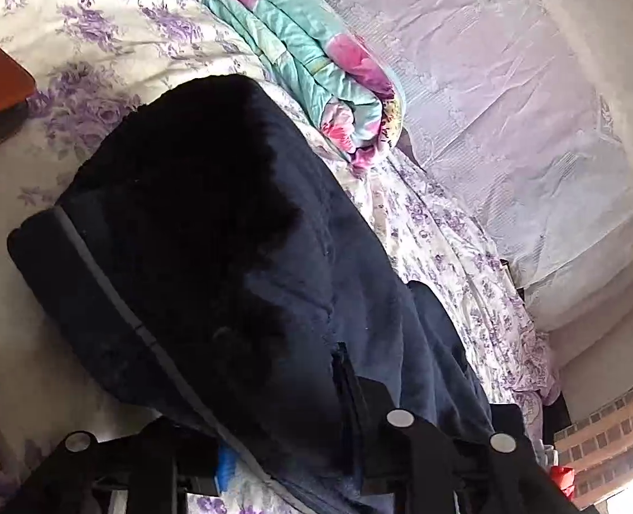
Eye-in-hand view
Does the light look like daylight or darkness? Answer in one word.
Daylight

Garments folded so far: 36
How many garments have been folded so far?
So far, 36 garments have been folded.

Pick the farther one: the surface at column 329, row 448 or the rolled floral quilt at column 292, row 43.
The rolled floral quilt at column 292, row 43.

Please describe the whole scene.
A dark navy or black piece of cloth, which looks like a garment, lies on a bed-like surface covered with a purple floral sheet. A bright floral quilt is bundled behind it, and a pale wrinkled covering hangs or lies to the right. Black gripper parts reach in from the bottom edge, and a building is visible in the lower right corner.

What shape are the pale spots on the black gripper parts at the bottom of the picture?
They are round, like small discs.

